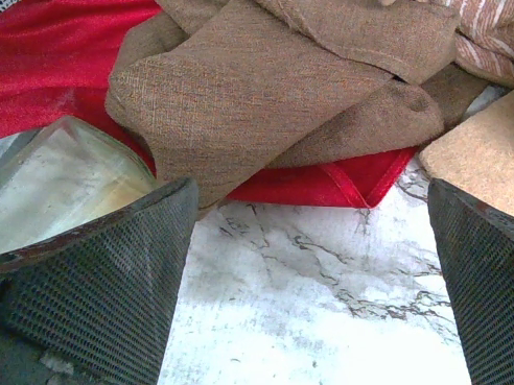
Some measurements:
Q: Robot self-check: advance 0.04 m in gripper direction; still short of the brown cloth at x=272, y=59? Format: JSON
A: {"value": true}
